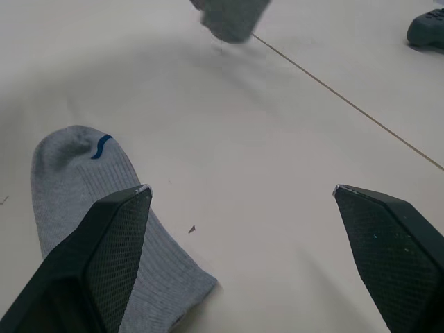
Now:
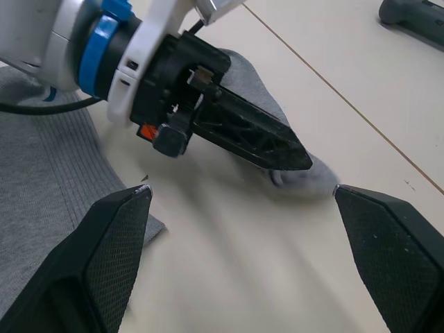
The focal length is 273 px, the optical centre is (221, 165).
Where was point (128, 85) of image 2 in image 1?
moved
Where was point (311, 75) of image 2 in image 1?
[346, 107]
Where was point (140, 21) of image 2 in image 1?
moved
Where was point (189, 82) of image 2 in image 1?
moved
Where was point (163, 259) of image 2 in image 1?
[219, 317]
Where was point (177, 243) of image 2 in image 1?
[232, 298]
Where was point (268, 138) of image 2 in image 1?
moved
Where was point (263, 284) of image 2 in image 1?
out of view
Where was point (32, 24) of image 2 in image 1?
moved
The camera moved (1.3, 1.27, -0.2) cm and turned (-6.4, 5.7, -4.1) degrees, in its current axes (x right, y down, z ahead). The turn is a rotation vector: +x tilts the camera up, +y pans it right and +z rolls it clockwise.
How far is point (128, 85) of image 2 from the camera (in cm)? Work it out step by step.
Match in image 1: it moved, so can't triangulate
Depth by eye ~ 13.2 cm
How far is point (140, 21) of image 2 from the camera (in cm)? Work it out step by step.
Match in image 1: it moved, so can't triangulate
Depth by eye ~ 14.1 cm
